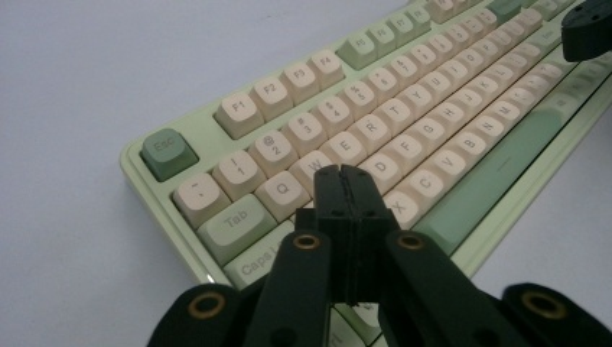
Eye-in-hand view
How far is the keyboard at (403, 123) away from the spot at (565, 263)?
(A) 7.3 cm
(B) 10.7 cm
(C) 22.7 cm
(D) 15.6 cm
(B)
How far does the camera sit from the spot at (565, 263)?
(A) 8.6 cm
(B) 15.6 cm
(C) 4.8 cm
(B)
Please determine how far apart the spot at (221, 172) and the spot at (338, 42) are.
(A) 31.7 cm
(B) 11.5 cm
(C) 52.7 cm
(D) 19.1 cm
(B)
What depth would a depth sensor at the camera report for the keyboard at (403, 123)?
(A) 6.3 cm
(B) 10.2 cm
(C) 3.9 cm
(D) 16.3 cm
(D)
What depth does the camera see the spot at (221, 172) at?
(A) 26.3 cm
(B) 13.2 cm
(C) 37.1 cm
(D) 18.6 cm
(B)
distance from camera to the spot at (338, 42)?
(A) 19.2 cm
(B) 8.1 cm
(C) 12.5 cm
(A)
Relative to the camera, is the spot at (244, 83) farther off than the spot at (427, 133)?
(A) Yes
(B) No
(A)
